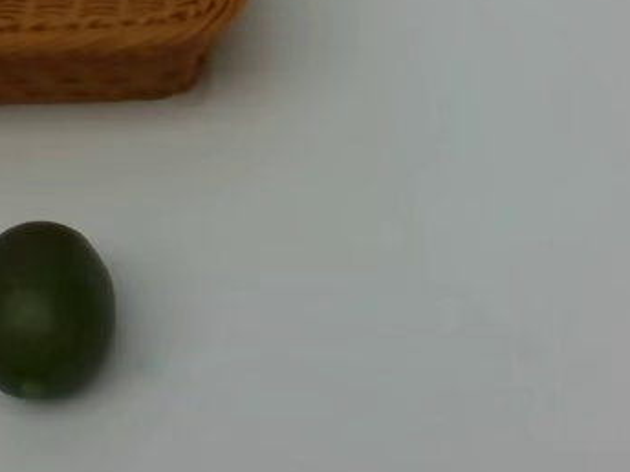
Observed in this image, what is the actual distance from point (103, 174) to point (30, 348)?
132 millimetres

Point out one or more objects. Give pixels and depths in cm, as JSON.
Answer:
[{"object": "green avocado", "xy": [37, 308], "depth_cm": 40.5}]

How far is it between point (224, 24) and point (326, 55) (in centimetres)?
8.2

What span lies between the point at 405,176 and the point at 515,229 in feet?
0.184

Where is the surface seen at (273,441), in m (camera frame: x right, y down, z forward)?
(-0.016, 0.077, 0.419)

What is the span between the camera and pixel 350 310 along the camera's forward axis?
456 mm

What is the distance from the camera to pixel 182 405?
1.415ft

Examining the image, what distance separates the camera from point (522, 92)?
534 mm

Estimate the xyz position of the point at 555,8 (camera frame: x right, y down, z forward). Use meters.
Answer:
(0.124, -0.117, 0.572)

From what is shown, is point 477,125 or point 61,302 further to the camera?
point 477,125

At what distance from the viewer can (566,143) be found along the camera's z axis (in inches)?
20.05

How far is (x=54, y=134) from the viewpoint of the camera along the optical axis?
535 mm

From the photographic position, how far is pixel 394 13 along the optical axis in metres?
0.579

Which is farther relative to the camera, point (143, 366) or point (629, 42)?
point (629, 42)

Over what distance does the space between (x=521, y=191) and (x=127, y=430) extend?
20.0 centimetres

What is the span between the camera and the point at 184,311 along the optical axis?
460 mm

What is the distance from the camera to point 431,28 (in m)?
0.569

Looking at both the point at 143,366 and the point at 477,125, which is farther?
the point at 477,125
